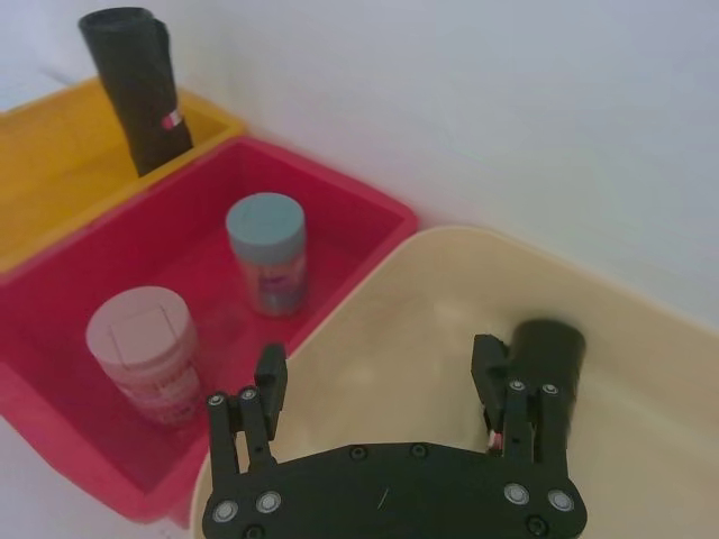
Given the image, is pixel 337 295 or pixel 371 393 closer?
pixel 337 295

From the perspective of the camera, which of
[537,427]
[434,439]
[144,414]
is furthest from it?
[434,439]

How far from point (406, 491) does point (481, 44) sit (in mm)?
229

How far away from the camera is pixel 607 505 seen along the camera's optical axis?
251 millimetres

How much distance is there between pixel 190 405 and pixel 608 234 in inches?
10.39

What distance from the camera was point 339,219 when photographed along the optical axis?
0.348m

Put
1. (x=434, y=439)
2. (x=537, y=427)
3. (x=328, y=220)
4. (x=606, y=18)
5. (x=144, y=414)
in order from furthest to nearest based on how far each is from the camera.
(x=328, y=220) → (x=434, y=439) → (x=144, y=414) → (x=606, y=18) → (x=537, y=427)

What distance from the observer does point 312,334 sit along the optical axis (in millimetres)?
231

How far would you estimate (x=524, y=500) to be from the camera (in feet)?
0.334

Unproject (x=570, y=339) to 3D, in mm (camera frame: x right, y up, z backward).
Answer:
(133, -45, -279)

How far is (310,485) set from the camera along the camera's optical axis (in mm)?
107

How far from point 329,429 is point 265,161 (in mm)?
214

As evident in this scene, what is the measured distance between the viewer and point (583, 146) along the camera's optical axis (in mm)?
237

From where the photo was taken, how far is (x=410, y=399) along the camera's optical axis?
0.959 feet

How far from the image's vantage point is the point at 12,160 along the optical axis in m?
0.389

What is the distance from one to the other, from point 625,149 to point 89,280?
0.337 metres

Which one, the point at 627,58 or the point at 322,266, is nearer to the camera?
the point at 627,58

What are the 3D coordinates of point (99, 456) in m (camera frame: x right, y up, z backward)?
(-0.116, -0.083, -0.193)

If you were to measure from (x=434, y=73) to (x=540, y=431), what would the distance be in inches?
8.52

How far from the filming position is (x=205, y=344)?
0.313 meters

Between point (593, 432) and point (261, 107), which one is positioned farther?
point (261, 107)

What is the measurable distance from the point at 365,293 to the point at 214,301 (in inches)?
5.43

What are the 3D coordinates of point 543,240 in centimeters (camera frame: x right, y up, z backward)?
(11.8, 1.8, -28.7)
